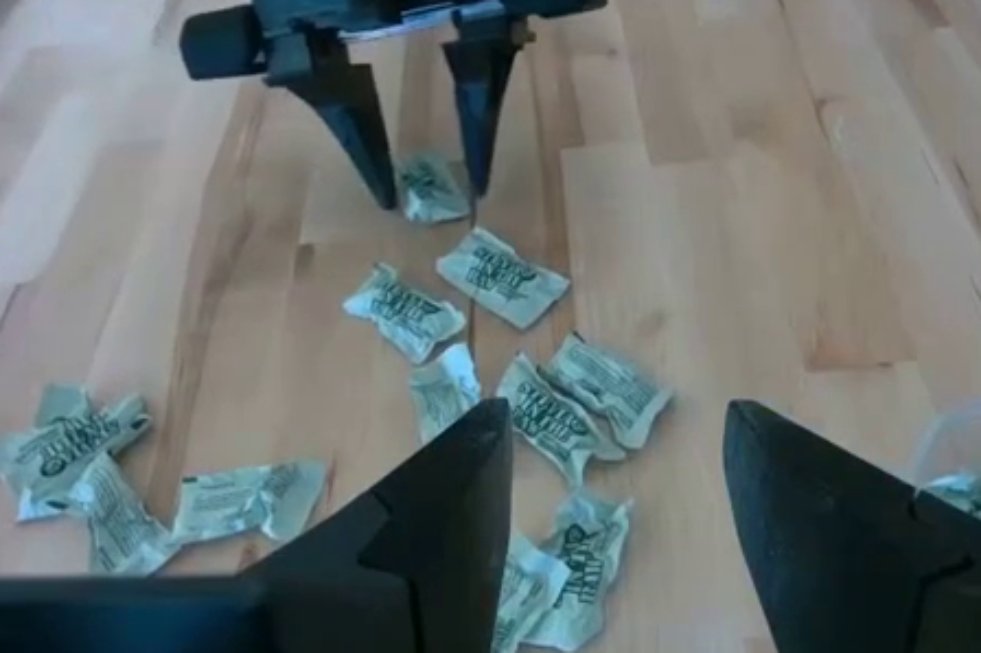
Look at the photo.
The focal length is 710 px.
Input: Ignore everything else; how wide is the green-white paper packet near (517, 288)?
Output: 2.8 cm.
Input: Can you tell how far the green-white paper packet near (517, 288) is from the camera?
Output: 31.0 cm.
